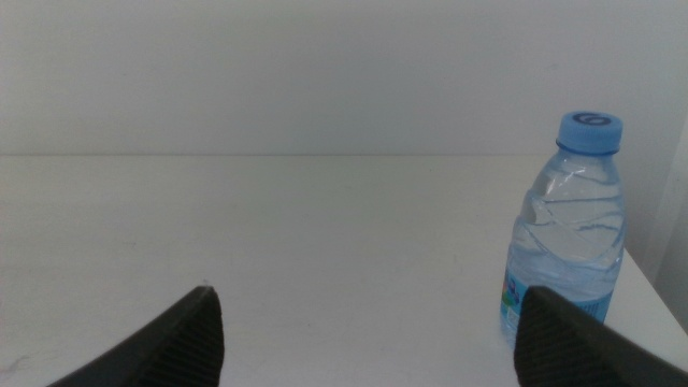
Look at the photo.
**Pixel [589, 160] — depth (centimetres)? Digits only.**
25.8

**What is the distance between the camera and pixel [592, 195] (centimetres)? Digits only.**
26.1

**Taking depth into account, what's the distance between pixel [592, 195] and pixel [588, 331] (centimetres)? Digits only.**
19.2

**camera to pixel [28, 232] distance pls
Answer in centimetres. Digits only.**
46.3

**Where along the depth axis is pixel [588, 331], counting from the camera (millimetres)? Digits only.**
91

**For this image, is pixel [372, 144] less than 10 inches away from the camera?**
no

